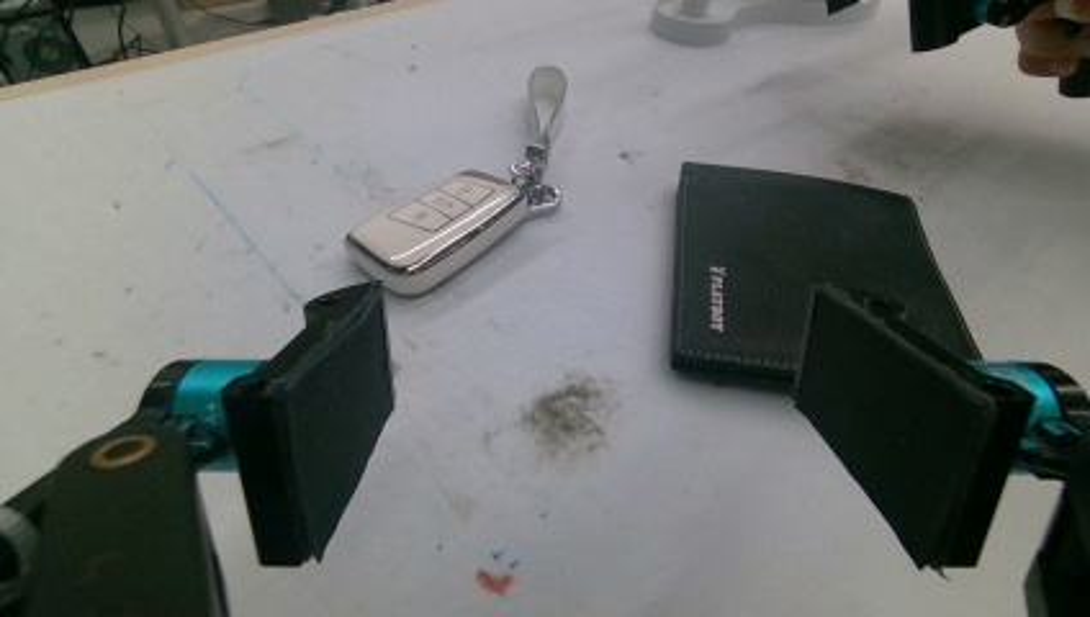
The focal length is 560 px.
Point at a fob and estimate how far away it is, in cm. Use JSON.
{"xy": [422, 240], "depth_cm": 20.5}
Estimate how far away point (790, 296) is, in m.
0.197
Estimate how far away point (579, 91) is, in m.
0.334
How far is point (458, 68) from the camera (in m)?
0.350
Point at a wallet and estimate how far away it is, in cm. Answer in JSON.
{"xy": [782, 232], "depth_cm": 22.2}
